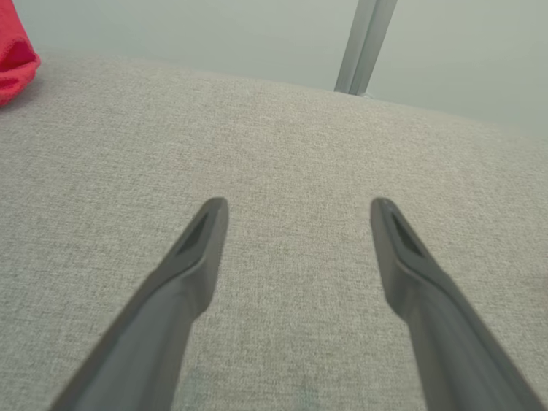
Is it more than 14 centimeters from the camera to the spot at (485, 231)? Yes.
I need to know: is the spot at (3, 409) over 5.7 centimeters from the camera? Yes.
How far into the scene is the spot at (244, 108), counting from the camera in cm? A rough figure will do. 32
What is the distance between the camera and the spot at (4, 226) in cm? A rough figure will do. 19
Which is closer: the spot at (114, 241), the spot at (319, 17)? spot at (114, 241)
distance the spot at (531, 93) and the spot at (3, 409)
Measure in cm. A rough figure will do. 94
